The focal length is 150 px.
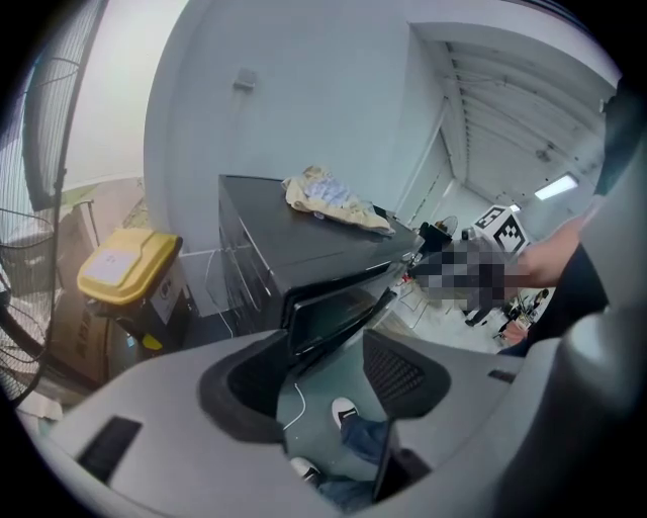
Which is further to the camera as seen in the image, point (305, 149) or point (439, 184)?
point (439, 184)

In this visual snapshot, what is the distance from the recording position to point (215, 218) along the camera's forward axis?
67.1 centimetres

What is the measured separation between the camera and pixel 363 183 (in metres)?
1.211

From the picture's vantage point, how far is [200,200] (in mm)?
576

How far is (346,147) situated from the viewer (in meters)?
0.877

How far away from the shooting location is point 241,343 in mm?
70

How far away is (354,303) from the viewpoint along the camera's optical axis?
23.3 cm

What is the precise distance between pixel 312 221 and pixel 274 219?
0.080 metres

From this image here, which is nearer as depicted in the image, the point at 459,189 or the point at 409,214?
the point at 409,214

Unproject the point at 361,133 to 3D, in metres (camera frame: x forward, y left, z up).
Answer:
(0.861, -0.260, 0.859)

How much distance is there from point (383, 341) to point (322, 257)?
5.77 inches

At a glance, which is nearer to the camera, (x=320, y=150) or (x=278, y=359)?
(x=278, y=359)

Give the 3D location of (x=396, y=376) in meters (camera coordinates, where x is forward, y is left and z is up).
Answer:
(0.057, -0.035, -0.057)

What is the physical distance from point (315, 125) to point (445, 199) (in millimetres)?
5321

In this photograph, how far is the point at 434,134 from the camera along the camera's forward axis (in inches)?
51.64

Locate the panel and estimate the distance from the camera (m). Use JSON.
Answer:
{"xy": [339, 310], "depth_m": 0.210}

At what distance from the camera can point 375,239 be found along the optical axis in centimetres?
33.8

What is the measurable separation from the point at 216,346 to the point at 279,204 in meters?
0.309
